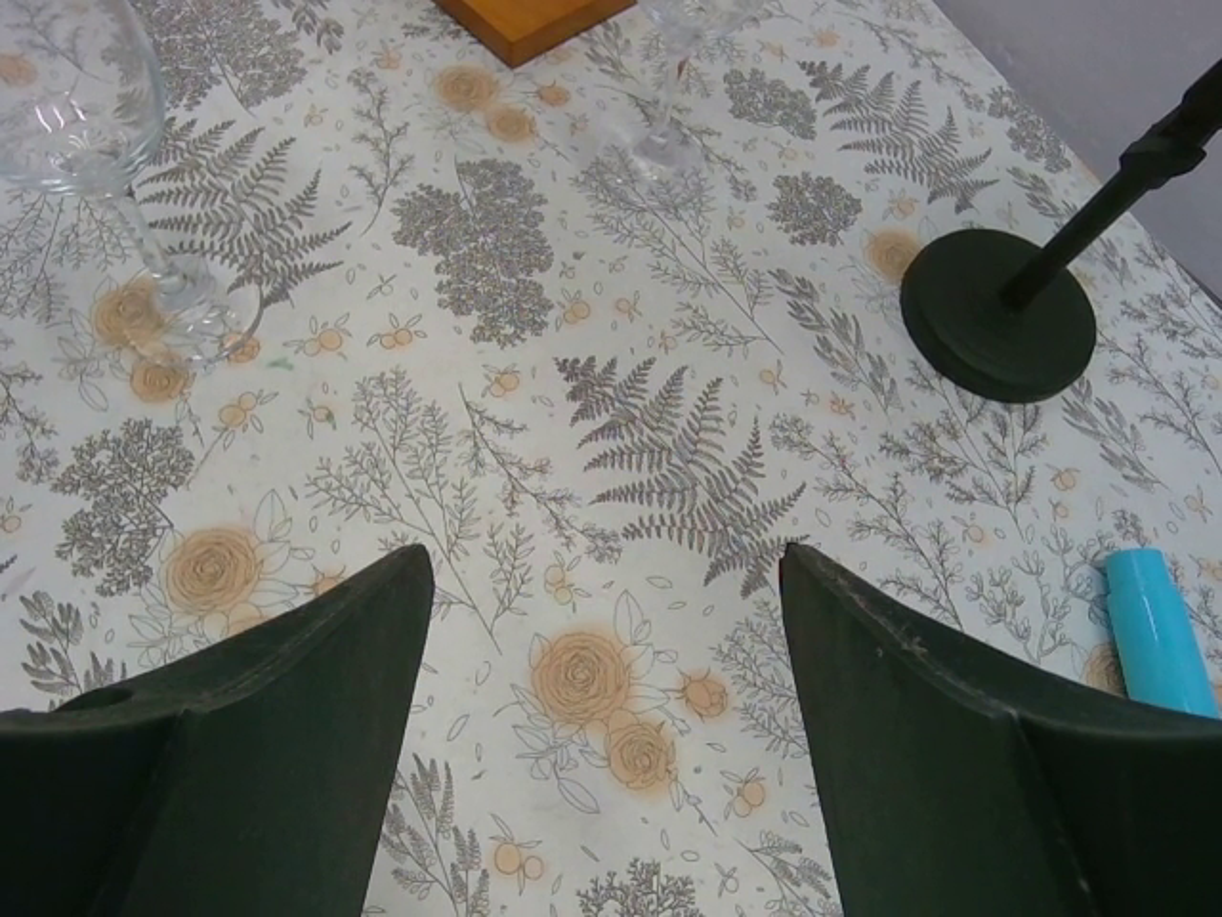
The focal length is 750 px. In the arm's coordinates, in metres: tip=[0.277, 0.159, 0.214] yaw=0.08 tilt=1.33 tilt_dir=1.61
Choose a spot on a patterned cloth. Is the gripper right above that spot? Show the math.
Patterned cloth: at (541, 367)
Spot straight below the gripper: (550, 709)
Error right in the picture: about -0.011 m
Error up in the picture: about 0.172 m
Picture right, in the arm's axes = (cos(yaw), sin(yaw)) = (cos(0.08), sin(0.08)) = (0.997, 0.080)
Picture up, in the arm's axes = (-sin(yaw), cos(yaw)) = (-0.080, 0.997)
Move = error right * picture right + error up * picture up = -0.011 * (0.997, 0.080) + 0.172 * (-0.080, 0.997) = (-0.025, 0.171) m
Goal = tip + move = (0.277, 0.159) + (-0.025, 0.171) = (0.252, 0.330) m
Length of the move = sqrt((-0.025)^2 + 0.171^2) = 0.173 m
Lined up (within 0.02 m)? 0.173 >= 0.02, so no
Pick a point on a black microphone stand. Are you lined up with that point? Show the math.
Black microphone stand: at (999, 314)
Spot straight below the gripper: (550, 709)
Error right in the picture: about 0.247 m
Error up in the picture: about 0.217 m
Picture right, in the arm's axes = (cos(yaw), sin(yaw)) = (cos(0.08), sin(0.08)) = (0.997, 0.080)
Picture up, in the arm's axes = (-sin(yaw), cos(yaw)) = (-0.080, 0.997)
Move = error right * picture right + error up * picture up = 0.247 * (0.997, 0.080) + 0.217 * (-0.080, 0.997) = (0.229, 0.236) m
Goal = tip + move = (0.277, 0.159) + (0.229, 0.236) = (0.506, 0.395) m
Length of the move = sqrt(0.229^2 + 0.236^2) = 0.329 m
Lined up (within 0.02 m)? 0.329 >= 0.02, so no
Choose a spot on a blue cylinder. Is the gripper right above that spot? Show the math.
Blue cylinder: at (1156, 640)
Spot straight below the gripper: (550, 709)
Error right in the picture: about 0.280 m
Error up in the picture: about 0.031 m
Picture right, in the arm's axes = (cos(yaw), sin(yaw)) = (cos(0.08), sin(0.08)) = (0.997, 0.080)
Picture up, in the arm's axes = (-sin(yaw), cos(yaw)) = (-0.080, 0.997)
Move = error right * picture right + error up * picture up = 0.280 * (0.997, 0.080) + 0.031 * (-0.080, 0.997) = (0.277, 0.053) m
Goal = tip + move = (0.277, 0.159) + (0.277, 0.053) = (0.554, 0.212) m
Length of the move = sqrt(0.277^2 + 0.053^2) = 0.282 m
Lined up (within 0.02 m)? 0.282 >= 0.02, so no
